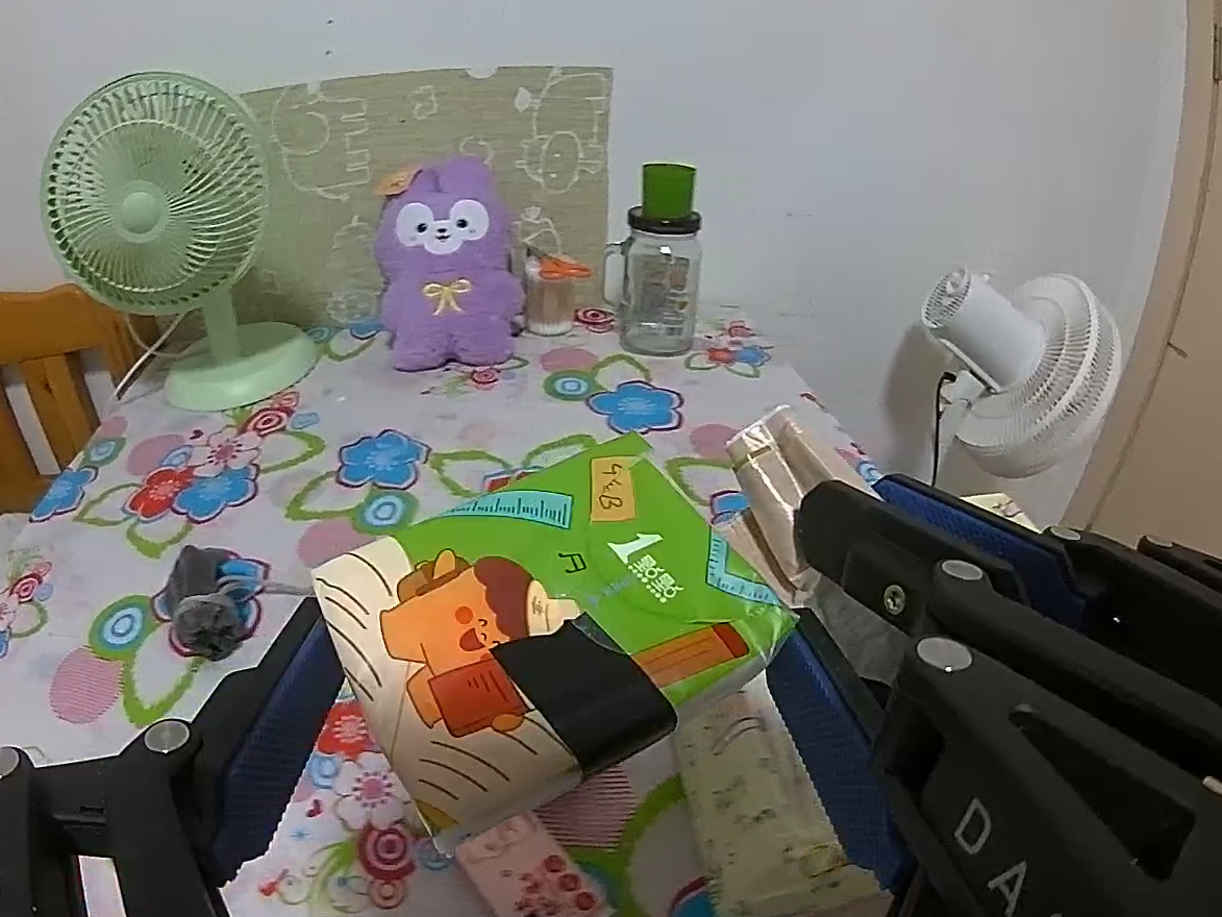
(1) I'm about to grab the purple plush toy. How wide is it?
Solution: Somewhere near 12.5 cm.
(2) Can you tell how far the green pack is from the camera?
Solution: It's about 10.1 cm away.
